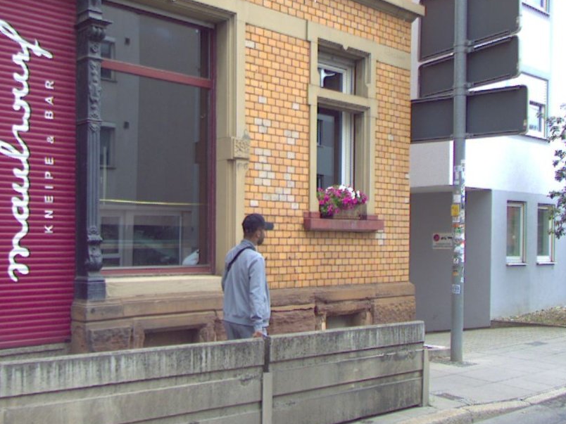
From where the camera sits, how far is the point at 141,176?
40.0 feet

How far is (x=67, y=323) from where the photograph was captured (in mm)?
6037

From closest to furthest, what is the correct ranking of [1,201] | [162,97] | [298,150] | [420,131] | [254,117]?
[1,201] → [254,117] → [298,150] → [420,131] → [162,97]

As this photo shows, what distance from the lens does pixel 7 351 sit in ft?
18.3

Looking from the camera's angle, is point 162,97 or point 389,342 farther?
point 162,97

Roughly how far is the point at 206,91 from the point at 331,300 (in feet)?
9.10

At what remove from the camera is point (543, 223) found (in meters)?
18.3

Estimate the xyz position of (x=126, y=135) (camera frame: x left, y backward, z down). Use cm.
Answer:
(274, -1199, -129)

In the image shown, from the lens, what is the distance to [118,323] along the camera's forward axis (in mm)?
6072

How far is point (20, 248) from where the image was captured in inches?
225

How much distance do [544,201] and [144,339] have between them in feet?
43.7

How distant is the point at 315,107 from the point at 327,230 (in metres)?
2.39

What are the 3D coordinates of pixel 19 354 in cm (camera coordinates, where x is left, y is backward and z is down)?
(226, -570, 117)

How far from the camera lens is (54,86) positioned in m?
6.00

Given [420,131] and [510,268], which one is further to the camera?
[510,268]

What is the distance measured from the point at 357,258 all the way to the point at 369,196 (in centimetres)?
77

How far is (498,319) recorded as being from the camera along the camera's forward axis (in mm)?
15616

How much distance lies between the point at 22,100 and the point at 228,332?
2.60 metres

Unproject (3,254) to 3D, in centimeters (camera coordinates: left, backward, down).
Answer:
(235, -561, 34)

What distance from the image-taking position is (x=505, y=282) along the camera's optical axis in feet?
52.6

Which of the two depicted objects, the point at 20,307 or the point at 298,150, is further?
the point at 298,150

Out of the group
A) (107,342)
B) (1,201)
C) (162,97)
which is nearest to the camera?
(1,201)

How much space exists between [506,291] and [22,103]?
1270cm
